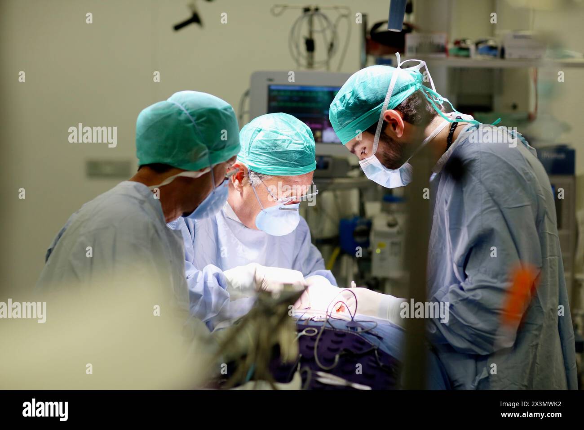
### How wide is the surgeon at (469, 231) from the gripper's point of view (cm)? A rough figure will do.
47 centimeters

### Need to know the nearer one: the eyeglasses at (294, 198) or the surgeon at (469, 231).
The surgeon

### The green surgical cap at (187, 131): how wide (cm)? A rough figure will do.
22 centimeters

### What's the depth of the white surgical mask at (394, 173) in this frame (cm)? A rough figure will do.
184 centimeters

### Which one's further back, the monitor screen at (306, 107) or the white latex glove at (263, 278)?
The monitor screen

